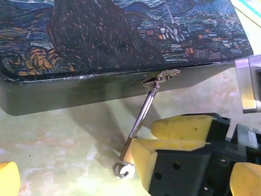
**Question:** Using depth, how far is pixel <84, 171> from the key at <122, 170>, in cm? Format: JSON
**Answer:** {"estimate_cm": 3.7}

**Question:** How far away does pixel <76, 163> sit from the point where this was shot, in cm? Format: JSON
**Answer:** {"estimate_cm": 19.4}

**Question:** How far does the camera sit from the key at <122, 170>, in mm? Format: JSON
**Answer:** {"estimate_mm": 209}

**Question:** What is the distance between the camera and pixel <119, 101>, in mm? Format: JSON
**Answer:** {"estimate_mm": 235}

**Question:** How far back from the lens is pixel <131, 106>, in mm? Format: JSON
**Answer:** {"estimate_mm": 241}

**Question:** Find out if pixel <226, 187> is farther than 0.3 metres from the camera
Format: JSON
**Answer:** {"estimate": false}

